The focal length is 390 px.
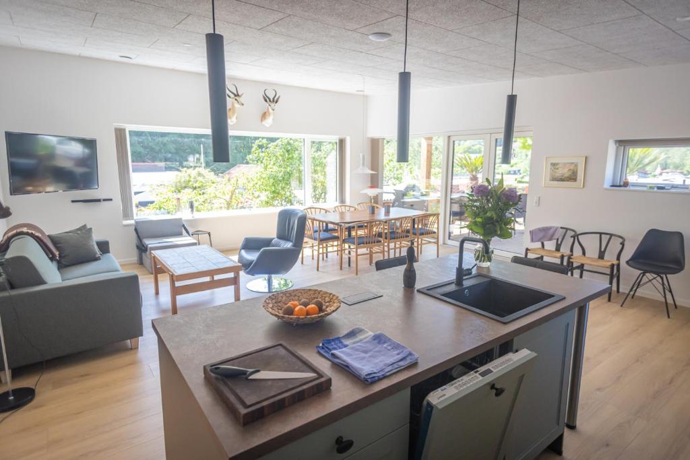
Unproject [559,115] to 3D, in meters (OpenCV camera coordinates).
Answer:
(2.82, -1.51, 5.18)

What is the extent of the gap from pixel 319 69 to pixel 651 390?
482 cm

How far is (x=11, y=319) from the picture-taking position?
8.65 ft

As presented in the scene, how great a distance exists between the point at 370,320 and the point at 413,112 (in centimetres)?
585

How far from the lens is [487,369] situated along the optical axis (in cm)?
130

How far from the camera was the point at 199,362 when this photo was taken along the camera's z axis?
55.6 inches

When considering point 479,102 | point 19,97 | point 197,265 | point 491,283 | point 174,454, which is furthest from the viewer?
point 479,102

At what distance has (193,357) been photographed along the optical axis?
1451 mm

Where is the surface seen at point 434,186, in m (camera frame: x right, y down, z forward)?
(1.60, -0.79, 7.07)

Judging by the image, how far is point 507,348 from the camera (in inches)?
70.6

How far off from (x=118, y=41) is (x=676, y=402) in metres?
5.76

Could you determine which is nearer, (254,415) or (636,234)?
(254,415)

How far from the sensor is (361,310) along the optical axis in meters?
1.92

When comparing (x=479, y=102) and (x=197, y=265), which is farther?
(x=479, y=102)

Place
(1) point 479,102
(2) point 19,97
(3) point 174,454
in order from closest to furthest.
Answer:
(3) point 174,454, (2) point 19,97, (1) point 479,102

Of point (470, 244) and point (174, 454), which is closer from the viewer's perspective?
point (174, 454)

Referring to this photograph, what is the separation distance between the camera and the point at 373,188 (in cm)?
669

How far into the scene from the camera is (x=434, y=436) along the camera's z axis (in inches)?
48.2

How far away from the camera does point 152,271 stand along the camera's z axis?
195 inches

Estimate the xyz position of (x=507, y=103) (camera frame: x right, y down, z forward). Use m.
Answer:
(1.17, -0.91, 2.82)

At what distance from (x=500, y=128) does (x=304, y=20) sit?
3.71m

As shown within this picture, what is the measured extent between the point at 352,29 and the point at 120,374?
3357mm

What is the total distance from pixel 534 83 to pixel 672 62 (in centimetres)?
153
